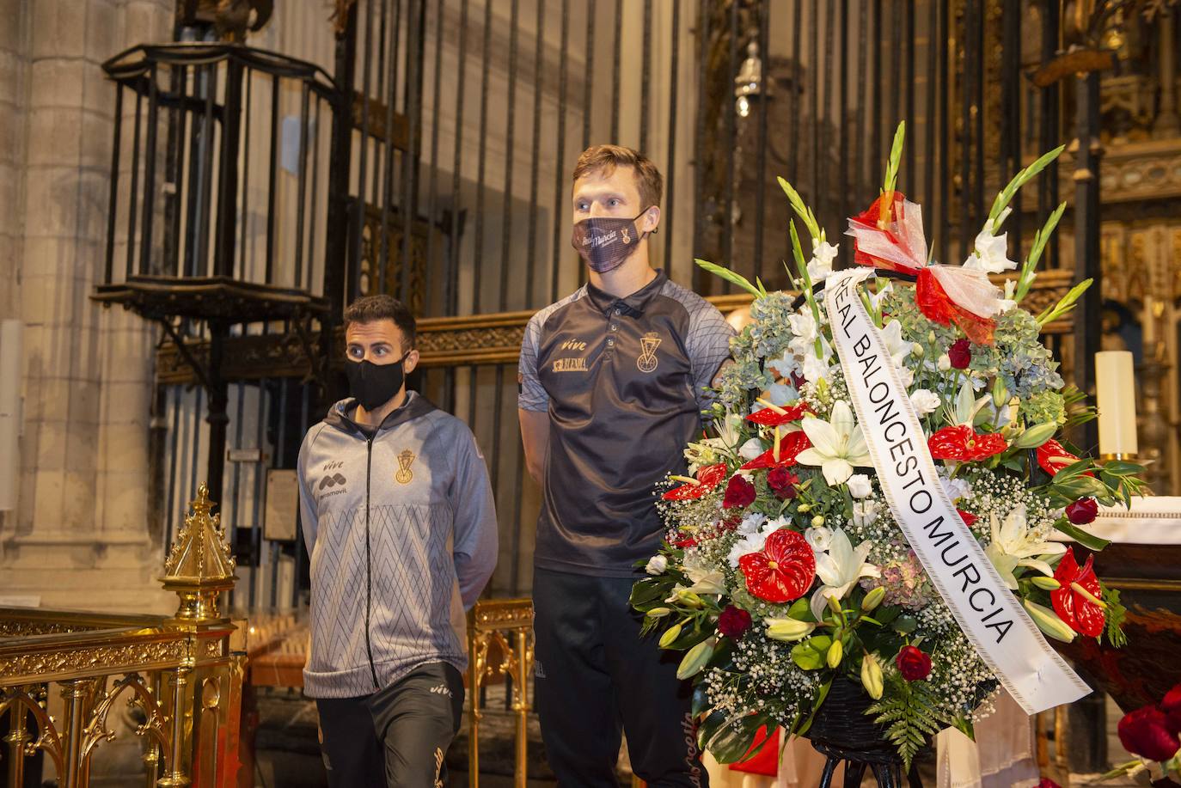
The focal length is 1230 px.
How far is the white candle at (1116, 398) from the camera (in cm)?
412.5
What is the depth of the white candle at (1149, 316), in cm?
832.0
